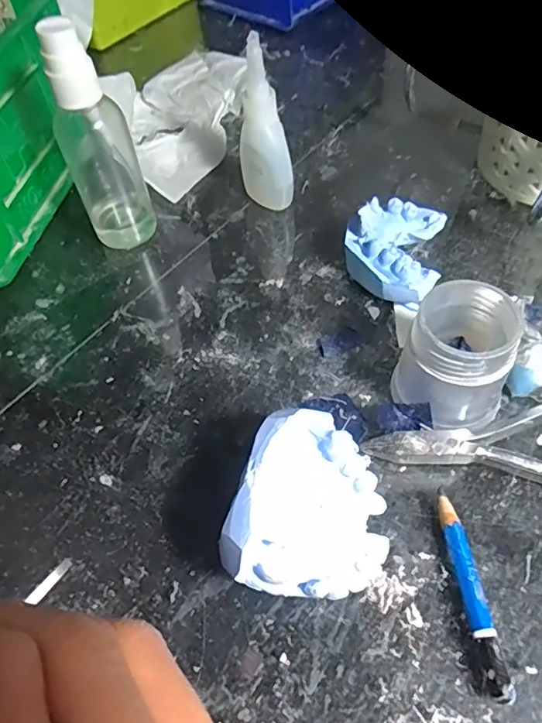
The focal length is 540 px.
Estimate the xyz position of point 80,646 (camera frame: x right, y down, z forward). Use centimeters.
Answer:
(-3.3, 4.9, 9.2)

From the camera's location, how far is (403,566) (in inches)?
7.53

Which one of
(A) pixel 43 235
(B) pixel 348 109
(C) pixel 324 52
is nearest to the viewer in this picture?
(A) pixel 43 235

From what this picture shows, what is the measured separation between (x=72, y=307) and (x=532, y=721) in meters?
0.254

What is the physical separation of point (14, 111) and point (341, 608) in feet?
0.935

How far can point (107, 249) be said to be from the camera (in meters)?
0.302

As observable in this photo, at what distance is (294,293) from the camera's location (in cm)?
27.2

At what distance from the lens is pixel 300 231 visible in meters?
0.297

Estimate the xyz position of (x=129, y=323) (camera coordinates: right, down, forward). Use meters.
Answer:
(-0.071, -0.019, 0.268)

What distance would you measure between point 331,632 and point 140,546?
0.077 meters

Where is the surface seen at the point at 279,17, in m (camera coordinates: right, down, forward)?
(0.007, -0.274, 0.426)

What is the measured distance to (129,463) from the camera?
22.5 cm

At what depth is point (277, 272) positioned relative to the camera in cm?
28.1

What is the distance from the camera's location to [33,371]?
0.255 meters

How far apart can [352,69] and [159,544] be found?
355 mm

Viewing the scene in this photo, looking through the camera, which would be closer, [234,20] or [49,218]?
[49,218]

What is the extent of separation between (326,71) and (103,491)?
13.23 inches

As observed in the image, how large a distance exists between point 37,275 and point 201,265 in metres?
0.090

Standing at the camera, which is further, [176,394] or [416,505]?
[176,394]

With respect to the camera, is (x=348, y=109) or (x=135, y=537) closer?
(x=135, y=537)

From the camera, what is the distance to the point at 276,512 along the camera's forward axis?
0.572ft

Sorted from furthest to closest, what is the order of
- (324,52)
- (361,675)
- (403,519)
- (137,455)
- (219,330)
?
(324,52), (219,330), (137,455), (403,519), (361,675)

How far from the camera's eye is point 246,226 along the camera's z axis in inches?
11.98
